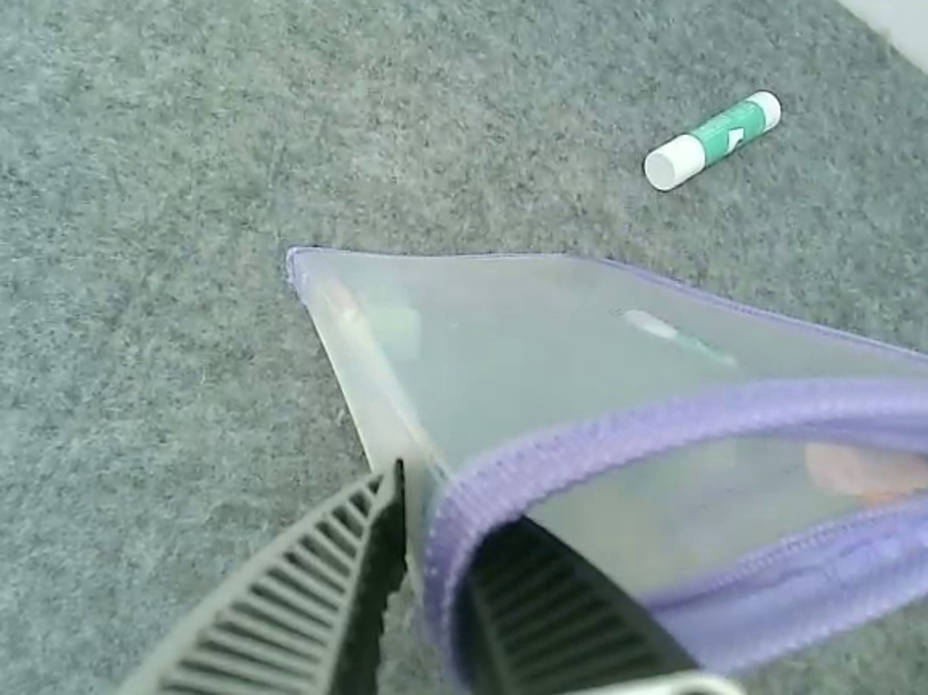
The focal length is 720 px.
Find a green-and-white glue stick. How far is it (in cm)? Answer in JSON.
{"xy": [715, 140], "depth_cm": 36.8}
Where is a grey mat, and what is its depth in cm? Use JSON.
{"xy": [148, 219], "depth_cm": 27.9}
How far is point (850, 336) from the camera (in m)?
0.390
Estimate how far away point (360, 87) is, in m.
0.321
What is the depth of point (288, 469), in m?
0.279
